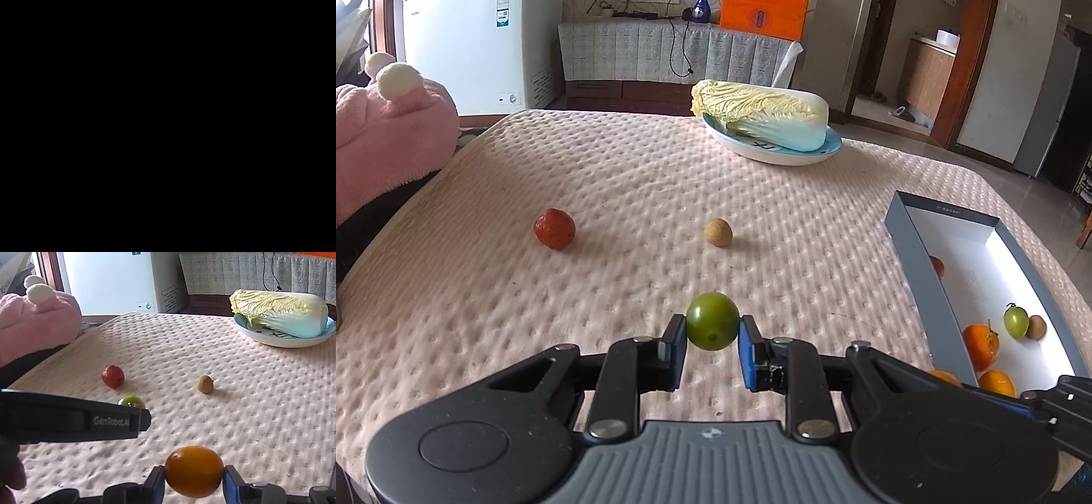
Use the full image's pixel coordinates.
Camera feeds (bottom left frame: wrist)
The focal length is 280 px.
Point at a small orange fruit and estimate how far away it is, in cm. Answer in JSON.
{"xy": [193, 472], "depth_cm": 12.5}
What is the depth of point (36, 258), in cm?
185.7
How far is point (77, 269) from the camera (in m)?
1.854
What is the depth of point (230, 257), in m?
1.628
